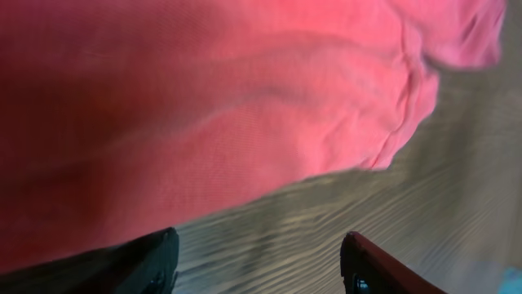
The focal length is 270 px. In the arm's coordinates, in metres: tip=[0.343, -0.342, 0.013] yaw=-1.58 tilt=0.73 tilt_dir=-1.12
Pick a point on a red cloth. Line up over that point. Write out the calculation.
Red cloth: at (205, 107)
Going straight down, the gripper lands at: (225, 219)
Offset right in the picture: about -0.009 m
Offset up in the picture: about 0.047 m
Picture right, in the arm's axes = (cos(yaw), sin(yaw)) = (cos(-1.58), sin(-1.58)) = (-0.009, -1.000)
Picture up, in the arm's axes = (-sin(yaw), cos(yaw)) = (1.000, -0.009)
Move = offset right * picture right + offset up * picture up = -0.009 * (-0.009, -1.000) + 0.047 * (1.000, -0.009) = (0.047, 0.009) m
Goal = tip + move = (0.343, -0.342) + (0.047, 0.009) = (0.390, -0.333) m
Length of the move = sqrt(0.047^2 + 0.009^2) = 0.048 m
Already lined up (within 0.02 m)? 0.048 >= 0.02, so no
